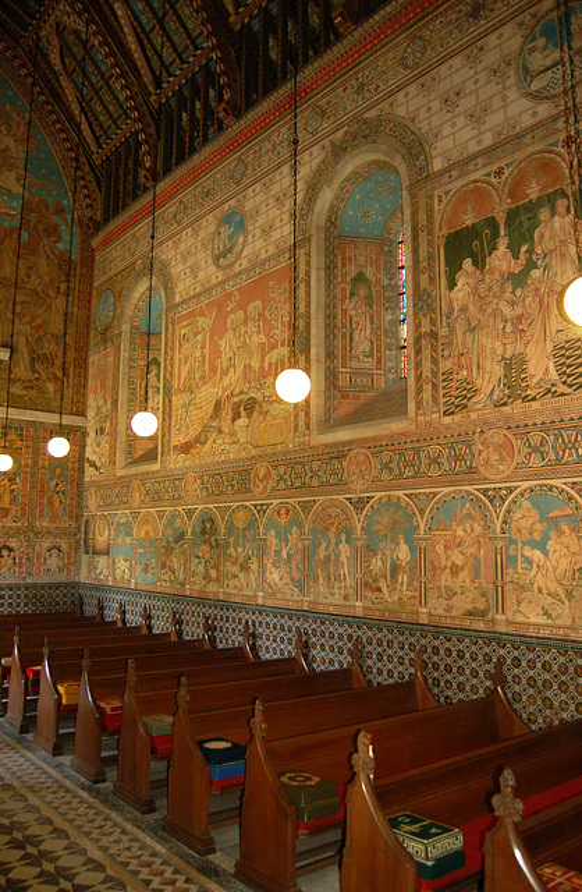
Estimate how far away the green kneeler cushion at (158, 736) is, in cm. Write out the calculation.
Edge pixels: (160, 714), (160, 757)
Actual span ≈ 39.9 cm
Span in pixels = 757 - 714 = 43 px
Focal length ≈ 680 px
Depth = focal length · actual span / span in pixels = 680 · 39.9 / 43 = 631.0 cm
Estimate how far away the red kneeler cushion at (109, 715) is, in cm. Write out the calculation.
Edge pixels: (110, 697), (110, 733)
Actual span ≈ 37.0 cm
Span in pixels = 733 - 697 = 36 px
Depth = focal length · actual span / span in pixels = 680 · 37.0 / 36 = 698.9 cm
